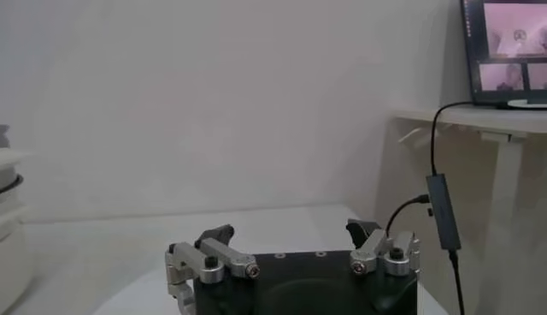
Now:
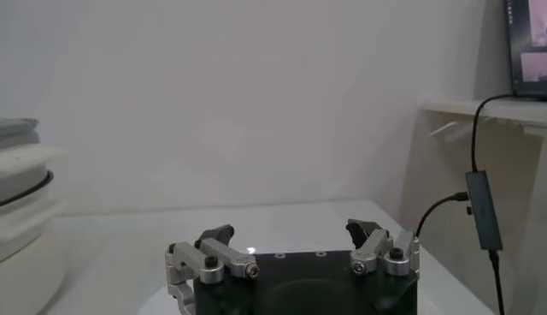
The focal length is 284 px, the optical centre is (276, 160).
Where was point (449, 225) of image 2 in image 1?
[422, 229]
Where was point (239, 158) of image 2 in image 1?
[215, 164]
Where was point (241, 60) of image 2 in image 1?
[215, 69]
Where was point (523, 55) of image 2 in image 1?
[481, 66]
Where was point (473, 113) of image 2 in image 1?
[432, 119]
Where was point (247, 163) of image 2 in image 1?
[223, 168]
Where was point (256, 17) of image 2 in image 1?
[230, 29]
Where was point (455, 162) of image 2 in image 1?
[424, 167]
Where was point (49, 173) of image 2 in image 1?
[18, 176]
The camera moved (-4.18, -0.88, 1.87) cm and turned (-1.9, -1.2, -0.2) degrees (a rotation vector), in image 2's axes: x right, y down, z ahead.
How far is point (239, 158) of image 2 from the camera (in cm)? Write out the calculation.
Same point in image 1: (215, 164)
Lens distortion: small
With the camera's turn undone = (215, 164) rotated by (1.9, 1.2, 0.2) degrees = (221, 154)
Disparity in x = 221 - 239 = -18 px
Pixels from centre = 221 - 276 = -55 px
Depth = (focal length · move right - pixels from centre · move ahead) / disparity = (284 · (-4.18) - (-55) · 1.87) / (-18) = (-1187.12 - (-102.85)) / (-18) = -1084.27 / (-18) = 60.2 cm
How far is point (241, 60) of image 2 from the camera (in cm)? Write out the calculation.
Same point in image 1: (215, 69)
Lens distortion: small
With the camera's turn undone = (215, 69) rotated by (1.9, 1.2, 0.2) degrees = (221, 59)
Disparity in x = 221 - 241 = -20 px
Pixels from centre = 221 - 276 = -55 px
Depth = (focal length · move right - pixels from centre · move ahead) / disparity = (284 · (-4.18) - (-55) · 1.87) / (-20) = (-1187.12 - (-102.85)) / (-20) = -1084.27 / (-20) = 54.2 cm
